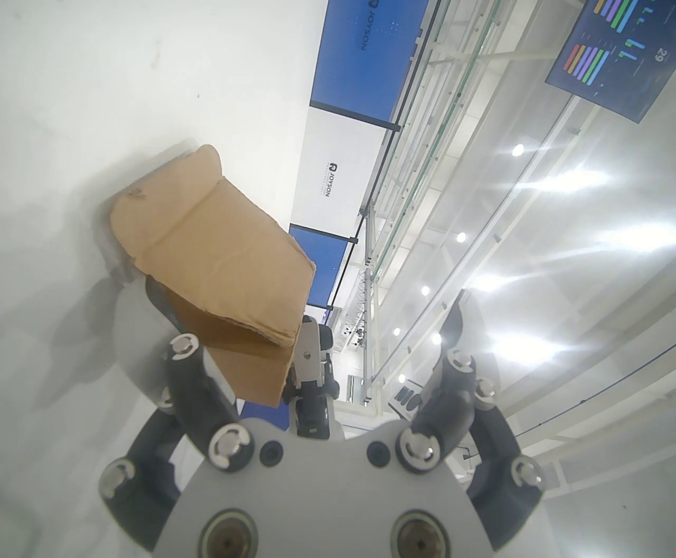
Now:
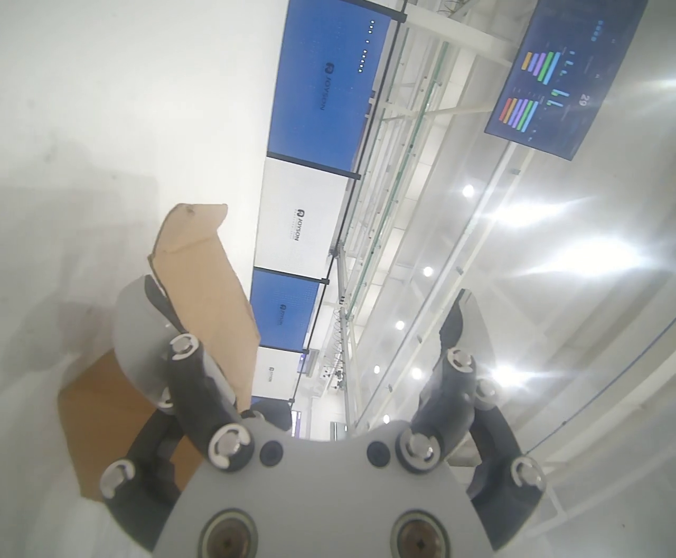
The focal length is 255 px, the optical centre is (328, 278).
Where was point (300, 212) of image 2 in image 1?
[332, 166]
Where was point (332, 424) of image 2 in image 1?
[350, 377]
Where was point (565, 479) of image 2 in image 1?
[574, 454]
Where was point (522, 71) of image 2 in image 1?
[593, 15]
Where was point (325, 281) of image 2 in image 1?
[354, 240]
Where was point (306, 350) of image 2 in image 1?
[330, 306]
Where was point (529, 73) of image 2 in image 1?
[602, 18]
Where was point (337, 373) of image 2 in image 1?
[358, 331]
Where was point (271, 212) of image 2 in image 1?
[303, 165]
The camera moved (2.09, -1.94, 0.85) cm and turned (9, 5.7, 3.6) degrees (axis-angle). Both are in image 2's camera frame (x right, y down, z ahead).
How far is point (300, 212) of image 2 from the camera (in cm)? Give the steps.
Same point in image 1: (332, 166)
Lens distortion: small
Without the rotation = (332, 166) rotated by (-9, -5.7, -3.6) degrees = (302, 211)
Disparity in x = 302 - 300 = 2 px, too small to triangulate
Depth ~ 302.0 cm
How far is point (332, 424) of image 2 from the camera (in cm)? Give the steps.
Same point in image 1: (350, 377)
Lens distortion: small
Without the rotation = (350, 377) rotated by (-9, -5.7, -3.6) degrees = (333, 425)
Disparity in x = 333 - 332 = 1 px, too small to triangulate
Depth ~ 735.3 cm
